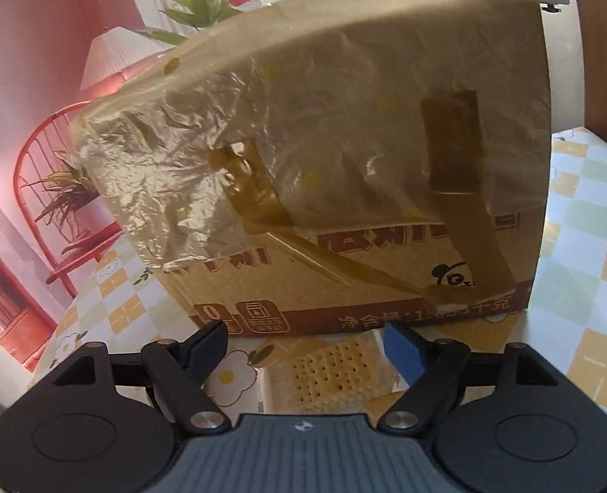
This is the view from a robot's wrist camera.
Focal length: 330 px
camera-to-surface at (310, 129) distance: 15.1 cm.
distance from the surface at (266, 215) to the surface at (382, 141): 7.7 cm.
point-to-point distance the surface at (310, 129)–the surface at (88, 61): 80.2 cm.
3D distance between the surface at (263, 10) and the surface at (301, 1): 1.7 cm.
